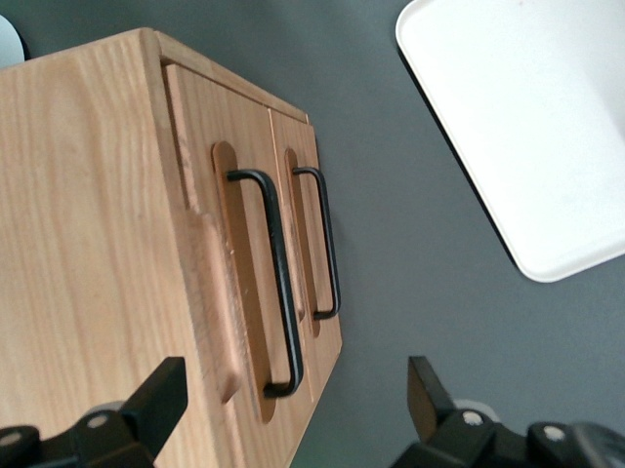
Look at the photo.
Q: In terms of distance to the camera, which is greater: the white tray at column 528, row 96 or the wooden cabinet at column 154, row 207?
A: the white tray
